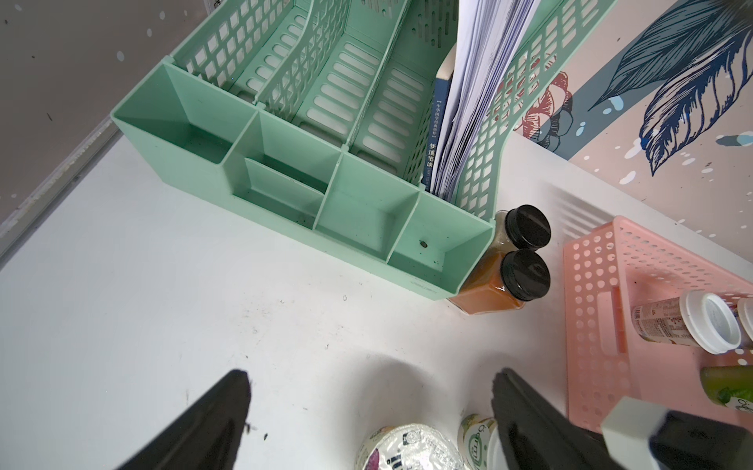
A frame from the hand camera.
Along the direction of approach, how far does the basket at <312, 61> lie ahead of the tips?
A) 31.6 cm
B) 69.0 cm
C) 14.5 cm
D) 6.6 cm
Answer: A)
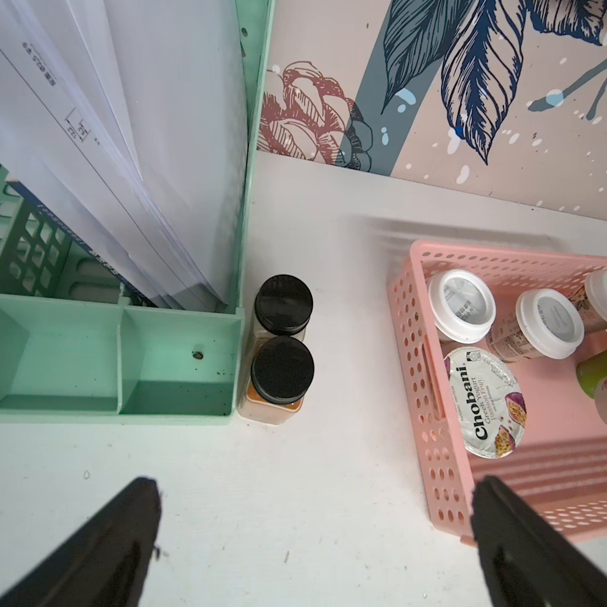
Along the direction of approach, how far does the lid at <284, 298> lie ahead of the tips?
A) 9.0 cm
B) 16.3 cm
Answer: B)
